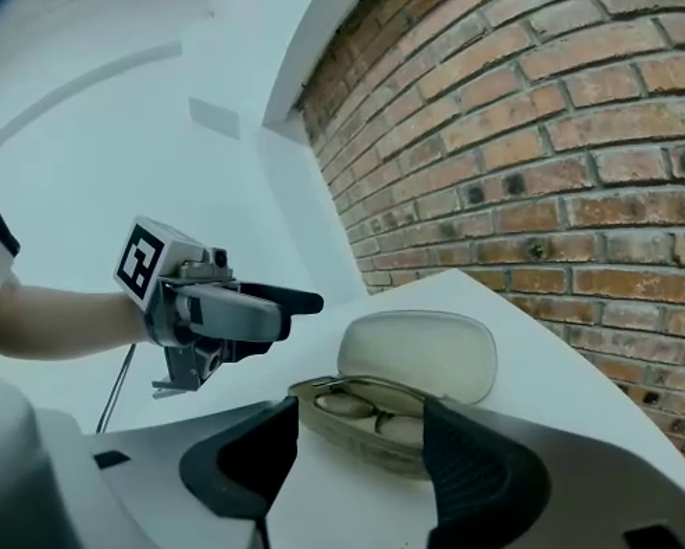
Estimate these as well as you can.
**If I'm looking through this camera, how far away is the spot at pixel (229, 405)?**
Roughly 0.266 meters

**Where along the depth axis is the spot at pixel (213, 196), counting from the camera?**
Roughly 0.678 meters

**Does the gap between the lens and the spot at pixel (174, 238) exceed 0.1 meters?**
Yep

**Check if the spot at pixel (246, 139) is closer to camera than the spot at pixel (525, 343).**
Nope

